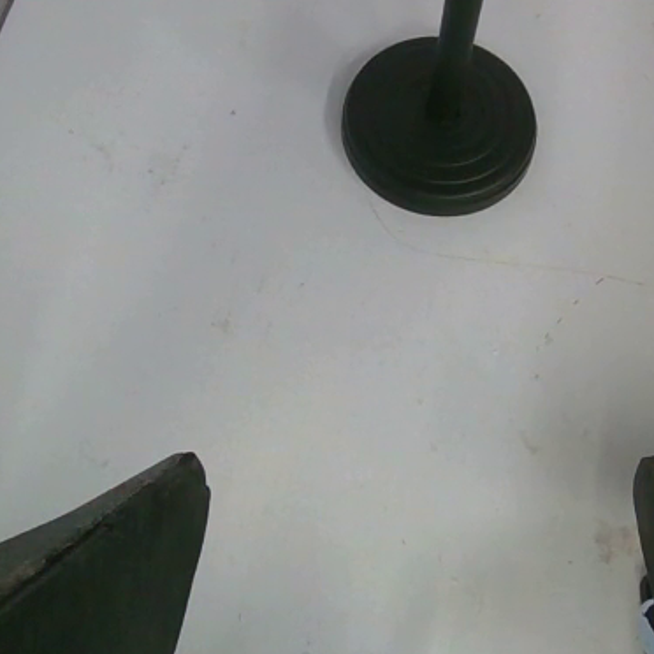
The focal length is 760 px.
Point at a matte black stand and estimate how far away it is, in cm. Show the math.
Position in the image: (438, 109)
Edge pixels: (342, 120), (512, 72)
Span in the image = sqrt((512 - 342)**2 + (120 - 72)**2) = 177 px
Real span ~ 10.4 cm
Depth = focal length * real span / span in the image = 760 * 10.4 / 177 = 44.7 cm
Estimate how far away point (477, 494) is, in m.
0.385
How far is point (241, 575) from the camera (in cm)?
36.3
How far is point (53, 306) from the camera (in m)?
0.392
